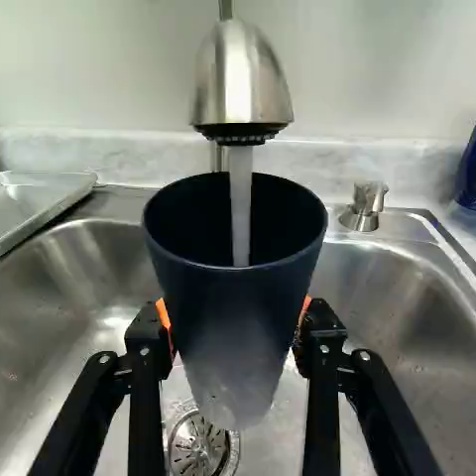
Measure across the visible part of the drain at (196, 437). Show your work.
Real size: about 9.8 cm
Edges: (169, 437), (238, 437)
Size in the image = 238 - 169 = 69 px
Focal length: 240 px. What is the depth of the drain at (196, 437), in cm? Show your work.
Depth = focal length * real size / size in the image = 240 * 9.8 / 69 = 34.1 cm
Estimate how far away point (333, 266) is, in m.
0.336
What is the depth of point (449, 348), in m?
0.237
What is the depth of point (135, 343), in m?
0.120
